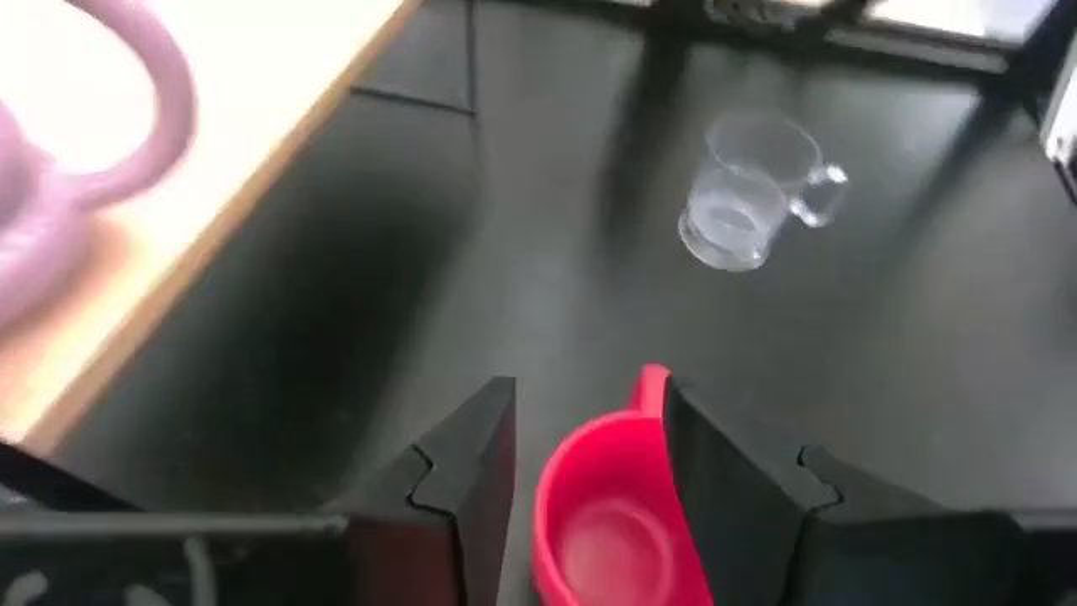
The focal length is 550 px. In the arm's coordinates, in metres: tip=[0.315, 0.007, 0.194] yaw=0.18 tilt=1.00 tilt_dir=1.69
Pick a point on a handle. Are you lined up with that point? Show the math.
Handle: at (98, 187)
Where the gripper would land if lowered straight down: (530, 593)
Offset right in the image ≈ -0.157 m
Offset up in the image ≈ 0.090 m
Image right, in the arm's axes = (cos(yaw), sin(yaw)) = (cos(0.18), sin(0.18)) = (0.984, 0.179)
Image up, in the arm's axes = (-sin(yaw), cos(yaw)) = (-0.179, 0.984)
Move = offset right × image right + offset up × image up = -0.157 × (0.984, 0.179) + 0.090 × (-0.179, 0.984) = (-0.171, 0.060) m
New position = tip + move = (0.315, 0.007) + (-0.171, 0.060) = (0.144, 0.067) m
Distance to move = √((-0.171)² + 0.060²) = 0.181 m
Lined up (within 0.02 m)? 0.181 ≥ 0.02, so no
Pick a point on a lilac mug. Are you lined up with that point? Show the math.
Lilac mug: at (51, 196)
Where the gripper would land if lowered straight down: (530, 593)
Offset right in the image ≈ -0.161 m
Offset up in the image ≈ 0.077 m
Image right, in the arm's axes = (cos(yaw), sin(yaw)) = (cos(0.18), sin(0.18)) = (0.984, 0.179)
Image up, in the arm's axes = (-sin(yaw), cos(yaw)) = (-0.179, 0.984)
Move = offset right × image right + offset up × image up = -0.161 × (0.984, 0.179) + 0.077 × (-0.179, 0.984) = (-0.172, 0.047) m
New position = tip + move = (0.315, 0.007) + (-0.172, 0.047) = (0.143, 0.054) m
Distance to move = √((-0.172)² + 0.047²) = 0.178 m
Lined up (within 0.02 m)? 0.178 ≥ 0.02, so no
